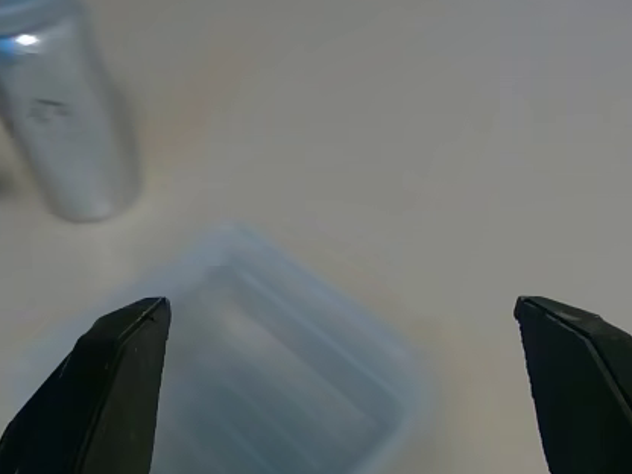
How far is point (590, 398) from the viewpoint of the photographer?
0.094 meters

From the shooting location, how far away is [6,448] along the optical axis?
0.076 m

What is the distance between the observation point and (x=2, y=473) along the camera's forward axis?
2.87 inches

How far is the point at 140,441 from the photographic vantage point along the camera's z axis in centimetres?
9.8

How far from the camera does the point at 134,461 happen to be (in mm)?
95

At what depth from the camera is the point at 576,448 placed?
0.096 meters

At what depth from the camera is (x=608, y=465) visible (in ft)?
0.283

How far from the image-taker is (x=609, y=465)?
0.086 m

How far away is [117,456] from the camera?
8.8 cm
